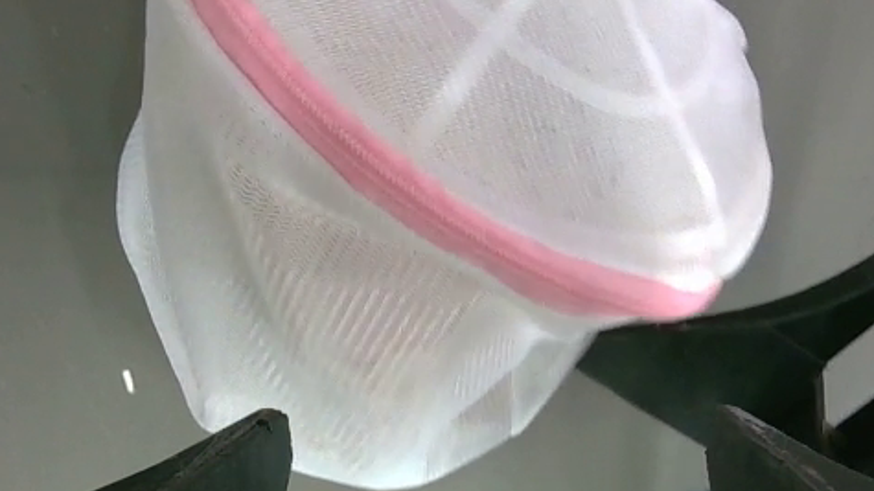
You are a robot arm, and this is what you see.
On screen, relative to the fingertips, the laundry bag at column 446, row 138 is higher.
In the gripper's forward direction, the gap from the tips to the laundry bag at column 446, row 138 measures 2.6 cm.
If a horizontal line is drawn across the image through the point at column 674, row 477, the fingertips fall above it.
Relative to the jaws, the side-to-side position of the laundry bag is 0.9 cm left.
